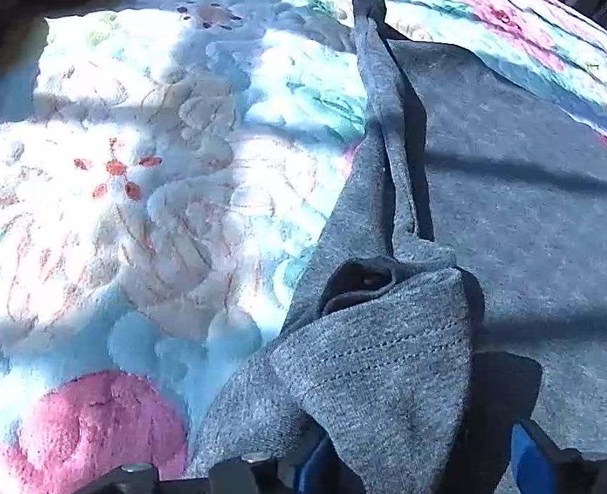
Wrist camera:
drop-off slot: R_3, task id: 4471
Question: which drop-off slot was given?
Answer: The drop-off slot is R_3.

Question: Depth of the flowered quilt at column 48, row 183 from the viewer?
Answer: 20.4 cm

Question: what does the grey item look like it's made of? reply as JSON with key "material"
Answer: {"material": "knit fabric, possibly cotton jersey"}

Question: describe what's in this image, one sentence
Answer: A gripper is at a folded-up part of a heather grey garment lying on a colorful floral quilted cover, with strong sunlight and shadows across it.

